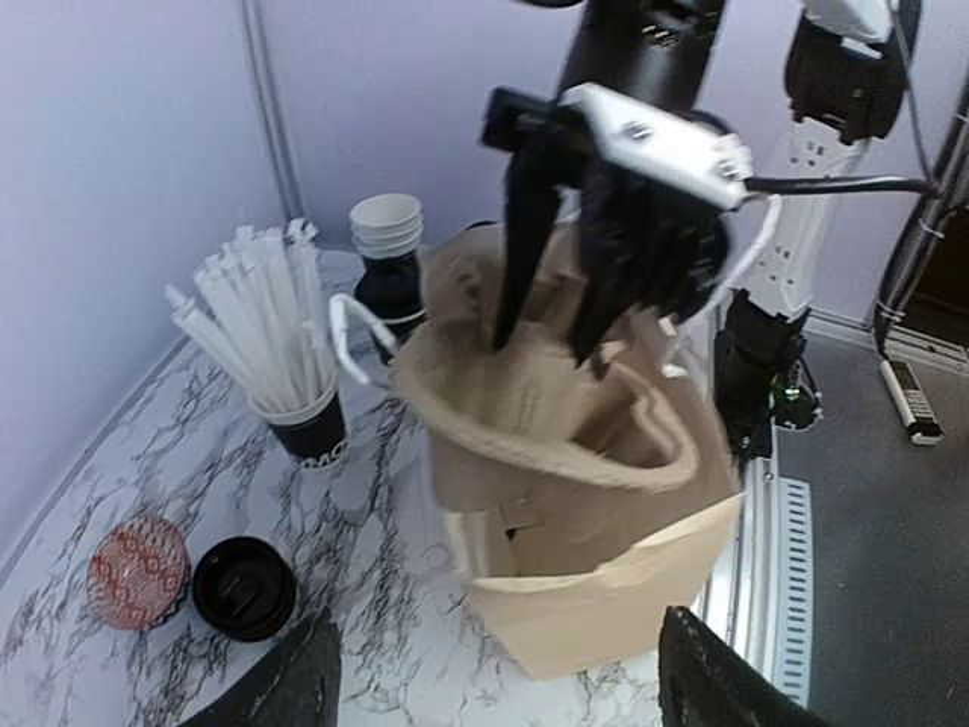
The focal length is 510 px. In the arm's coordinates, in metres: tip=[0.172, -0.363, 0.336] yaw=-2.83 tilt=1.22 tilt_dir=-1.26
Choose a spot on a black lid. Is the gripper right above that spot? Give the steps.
Black lid: pixel (244, 586)
Going straight down, the gripper lands: below the picture
Offset right in the picture: about -0.222 m
Offset up in the picture: about 0.113 m
Picture right, in the arm's axes = (cos(yaw), sin(yaw)) = (cos(-2.83), sin(-2.83)) = (-0.952, -0.307)
Picture up, in the arm's axes = (-sin(yaw), cos(yaw)) = (0.307, -0.952)
Move = offset right * picture right + offset up * picture up = -0.222 * (-0.952, -0.307) + 0.113 * (0.307, -0.952) = (0.246, -0.039) m
Target = tip + move = (0.172, -0.363) + (0.246, -0.039) = (0.418, -0.402) m
Distance to move = sqrt(0.246^2 + (-0.039)^2) = 0.249 m
Lined up (within 0.02 m)? 0.249 >= 0.02, so no
